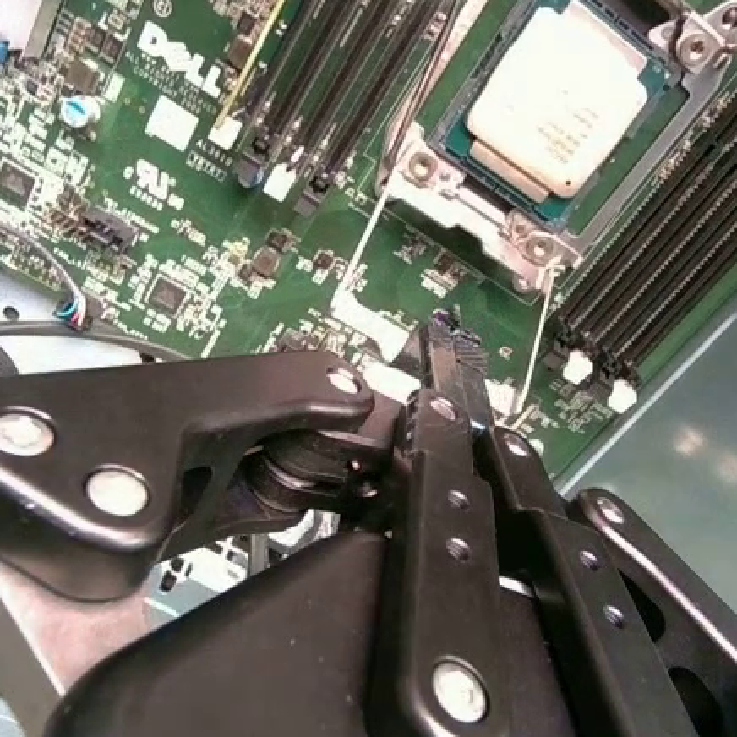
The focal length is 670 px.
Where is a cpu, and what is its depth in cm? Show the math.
Location: (570, 93)
Edge pixels: (501, 61), (616, 143)
Apparent span = √((616 - 501)² + (143 - 61)²) = 141 px
True span ≈ 4.2 cm
Distance = focal length · true span / apparent span = 670 · 4.2 / 141 = 20.0 cm
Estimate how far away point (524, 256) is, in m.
0.214
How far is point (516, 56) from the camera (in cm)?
18.9
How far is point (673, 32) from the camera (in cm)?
18.9
